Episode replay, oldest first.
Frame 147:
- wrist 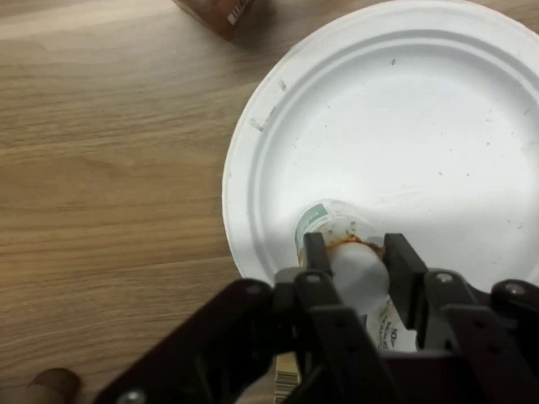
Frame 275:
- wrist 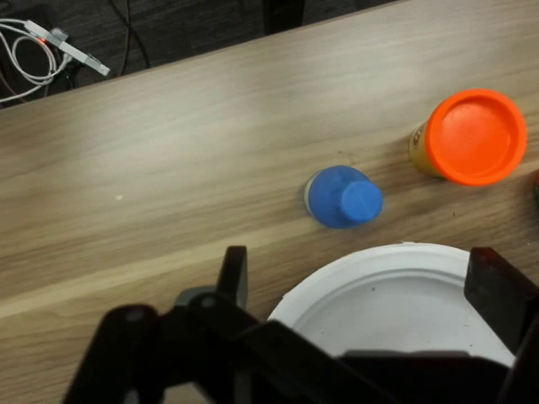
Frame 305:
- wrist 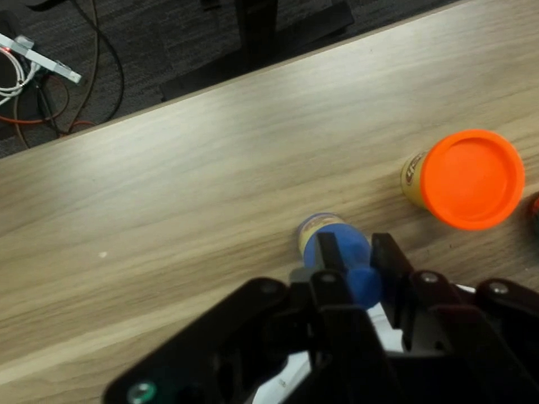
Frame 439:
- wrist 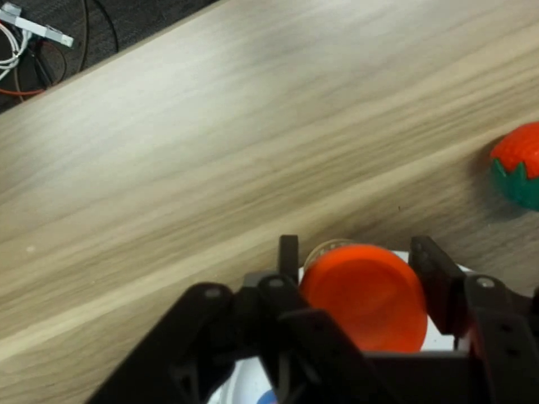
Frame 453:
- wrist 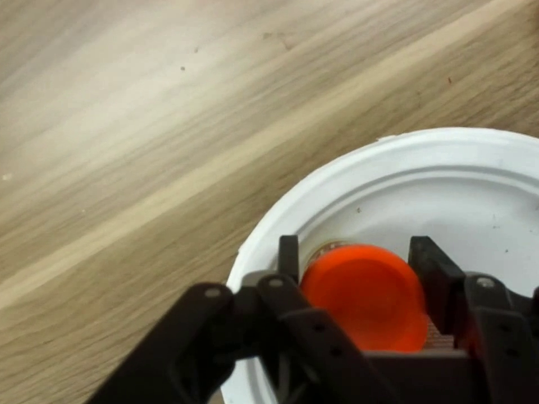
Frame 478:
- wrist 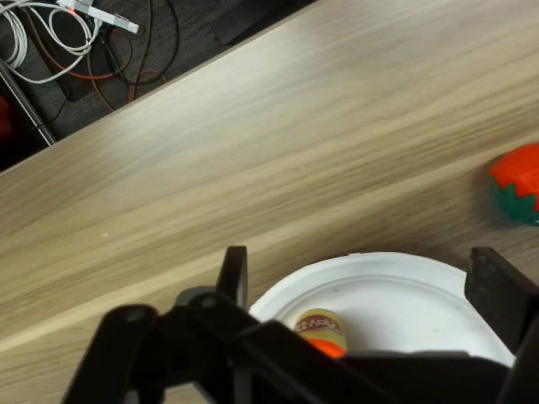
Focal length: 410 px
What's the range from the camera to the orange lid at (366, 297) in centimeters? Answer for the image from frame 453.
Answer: 15.1
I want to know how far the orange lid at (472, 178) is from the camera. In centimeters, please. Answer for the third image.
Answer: 20.6
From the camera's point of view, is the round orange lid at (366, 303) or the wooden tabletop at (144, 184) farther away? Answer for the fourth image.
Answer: wooden tabletop
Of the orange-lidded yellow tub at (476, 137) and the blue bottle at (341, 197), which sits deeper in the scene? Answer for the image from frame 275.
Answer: orange-lidded yellow tub
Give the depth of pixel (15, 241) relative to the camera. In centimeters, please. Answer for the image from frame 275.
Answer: 27.2
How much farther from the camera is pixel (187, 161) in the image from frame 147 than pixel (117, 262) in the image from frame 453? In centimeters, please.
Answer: 4.4
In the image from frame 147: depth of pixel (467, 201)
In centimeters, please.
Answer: 25.2
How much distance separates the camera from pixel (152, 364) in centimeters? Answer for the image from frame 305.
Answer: 9.0
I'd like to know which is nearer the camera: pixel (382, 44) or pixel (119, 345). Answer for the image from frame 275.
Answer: pixel (119, 345)
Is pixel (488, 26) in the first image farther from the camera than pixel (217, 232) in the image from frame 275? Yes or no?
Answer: No
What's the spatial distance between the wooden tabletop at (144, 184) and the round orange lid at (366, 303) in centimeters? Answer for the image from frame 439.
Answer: 14.6
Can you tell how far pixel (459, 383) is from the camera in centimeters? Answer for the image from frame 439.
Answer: 8.6
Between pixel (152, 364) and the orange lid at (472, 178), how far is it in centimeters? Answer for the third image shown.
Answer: 18.0
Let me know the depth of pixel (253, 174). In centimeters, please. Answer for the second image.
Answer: 26.9
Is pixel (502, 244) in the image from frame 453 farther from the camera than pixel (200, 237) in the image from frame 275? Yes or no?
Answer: No
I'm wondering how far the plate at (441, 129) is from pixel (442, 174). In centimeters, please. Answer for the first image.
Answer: 2.7
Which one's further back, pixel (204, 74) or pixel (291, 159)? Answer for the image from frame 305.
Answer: pixel (204, 74)
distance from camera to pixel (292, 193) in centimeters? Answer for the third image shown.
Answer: 25.7
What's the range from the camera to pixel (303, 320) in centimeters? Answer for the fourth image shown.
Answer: 9.8
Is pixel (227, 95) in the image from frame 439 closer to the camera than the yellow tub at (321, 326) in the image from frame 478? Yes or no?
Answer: Yes
